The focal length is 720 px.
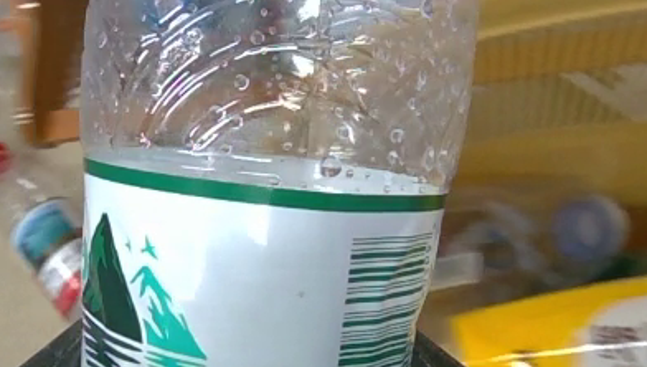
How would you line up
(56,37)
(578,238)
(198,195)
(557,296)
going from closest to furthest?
1. (198,195)
2. (557,296)
3. (578,238)
4. (56,37)

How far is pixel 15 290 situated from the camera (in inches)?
23.34

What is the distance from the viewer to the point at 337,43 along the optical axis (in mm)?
100

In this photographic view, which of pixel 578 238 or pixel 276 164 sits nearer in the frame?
pixel 276 164

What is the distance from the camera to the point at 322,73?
0.098m

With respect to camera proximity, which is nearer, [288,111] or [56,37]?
[288,111]

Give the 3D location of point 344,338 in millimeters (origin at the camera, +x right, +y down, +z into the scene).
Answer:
(3, 21, 96)

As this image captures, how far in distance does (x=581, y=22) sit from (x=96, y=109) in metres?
0.202

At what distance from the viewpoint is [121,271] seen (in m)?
0.095

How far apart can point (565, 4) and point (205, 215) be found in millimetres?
200

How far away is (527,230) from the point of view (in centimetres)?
30.8

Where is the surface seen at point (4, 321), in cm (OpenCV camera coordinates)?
(-27.7, 11.9, 58.5)

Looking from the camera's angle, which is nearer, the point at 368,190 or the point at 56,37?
the point at 368,190

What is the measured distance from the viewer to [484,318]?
0.270 m

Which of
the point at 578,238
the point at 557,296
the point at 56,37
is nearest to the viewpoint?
the point at 557,296

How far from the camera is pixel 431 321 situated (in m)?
0.275

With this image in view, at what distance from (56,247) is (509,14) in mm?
395

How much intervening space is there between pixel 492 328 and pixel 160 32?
200 mm

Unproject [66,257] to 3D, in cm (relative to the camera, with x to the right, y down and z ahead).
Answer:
(-19.6, 5.6, 52.3)

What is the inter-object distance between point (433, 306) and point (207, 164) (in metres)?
0.195

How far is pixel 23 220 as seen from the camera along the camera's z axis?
0.543m

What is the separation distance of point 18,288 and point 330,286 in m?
0.572

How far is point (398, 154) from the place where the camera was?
3.93 inches
